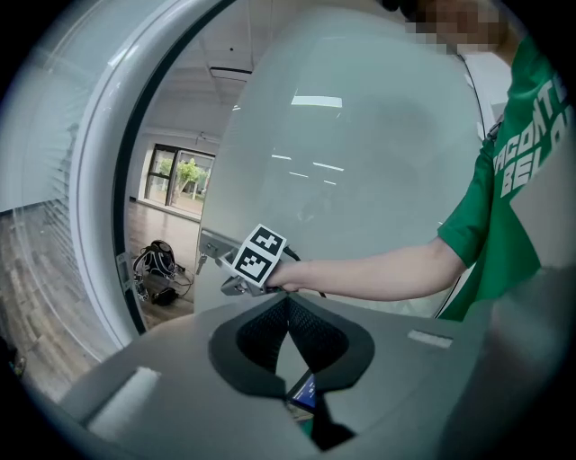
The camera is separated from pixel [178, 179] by 309 cm.
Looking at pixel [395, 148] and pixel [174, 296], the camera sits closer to pixel [395, 148].
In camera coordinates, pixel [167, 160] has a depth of 286 cm.
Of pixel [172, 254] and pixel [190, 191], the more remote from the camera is pixel [190, 191].
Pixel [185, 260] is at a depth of 162 cm.
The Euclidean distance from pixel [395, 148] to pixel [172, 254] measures 201 cm.
